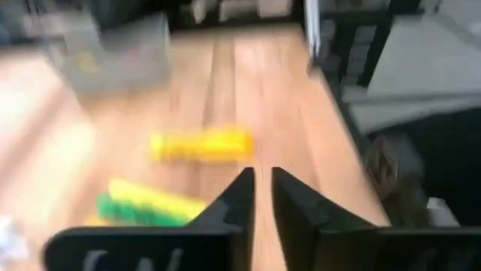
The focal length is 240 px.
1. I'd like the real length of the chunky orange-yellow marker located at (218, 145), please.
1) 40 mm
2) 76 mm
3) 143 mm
3
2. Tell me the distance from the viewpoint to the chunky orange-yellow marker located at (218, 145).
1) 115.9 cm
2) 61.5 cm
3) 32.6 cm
3
